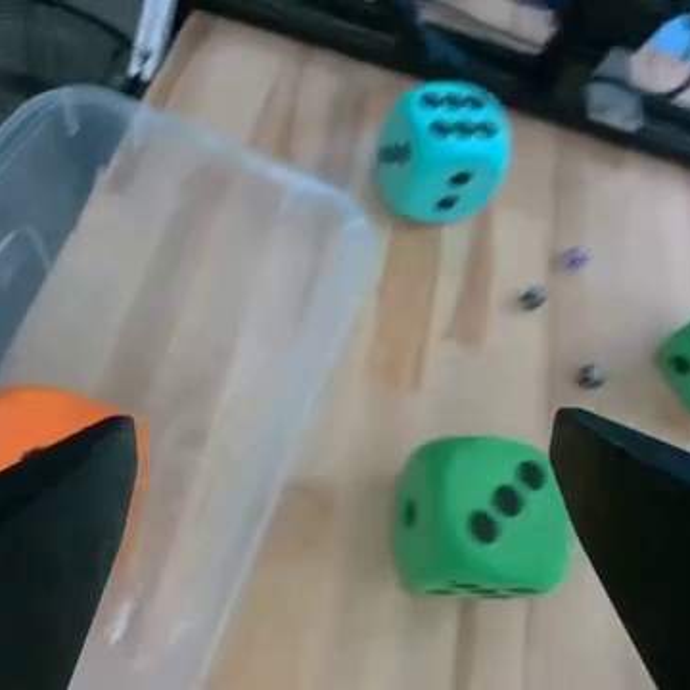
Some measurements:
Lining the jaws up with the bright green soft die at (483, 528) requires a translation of 3.3in right and 5.8in down.
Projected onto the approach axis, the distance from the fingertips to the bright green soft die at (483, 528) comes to 6.8in.
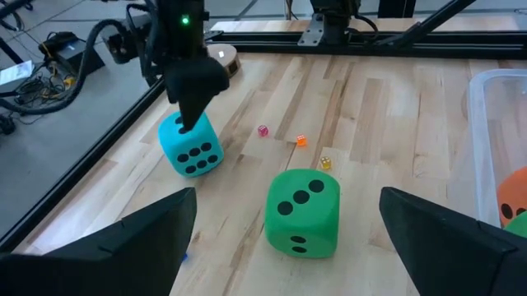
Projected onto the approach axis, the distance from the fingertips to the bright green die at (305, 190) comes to 6.4in.
